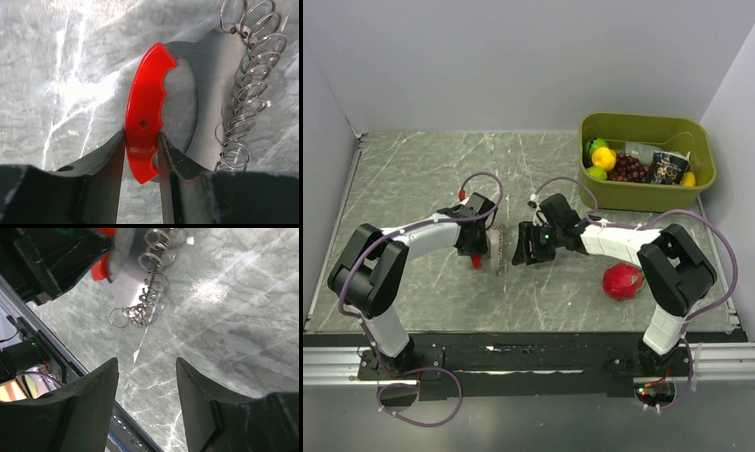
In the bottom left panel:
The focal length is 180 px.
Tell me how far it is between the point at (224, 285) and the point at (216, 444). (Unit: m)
Looks like 0.111 metres.
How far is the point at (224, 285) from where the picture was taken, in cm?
That's 13.7 centimetres.
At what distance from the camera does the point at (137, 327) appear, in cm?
21.1 centimetres.
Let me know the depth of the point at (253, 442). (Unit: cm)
The depth is 4.1 centimetres.
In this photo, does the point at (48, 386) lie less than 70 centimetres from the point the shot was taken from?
yes
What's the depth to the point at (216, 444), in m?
Its depth is about 0.063 metres.
